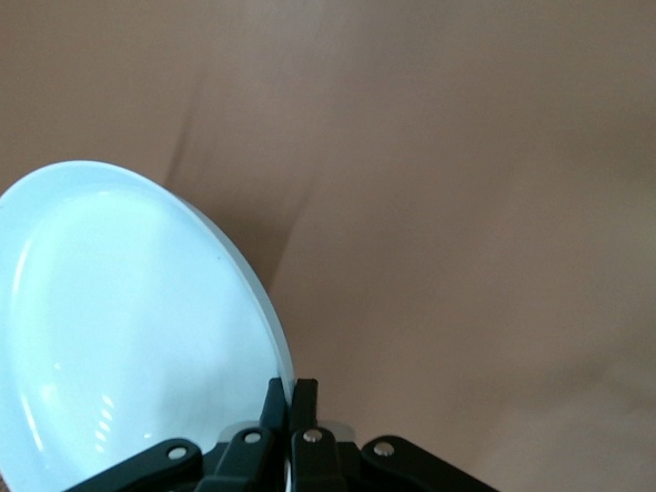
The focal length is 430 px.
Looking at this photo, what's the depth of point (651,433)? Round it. 68 cm.
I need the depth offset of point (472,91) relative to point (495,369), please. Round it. -11 cm.
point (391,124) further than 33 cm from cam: Yes.
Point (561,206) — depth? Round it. 57 cm.
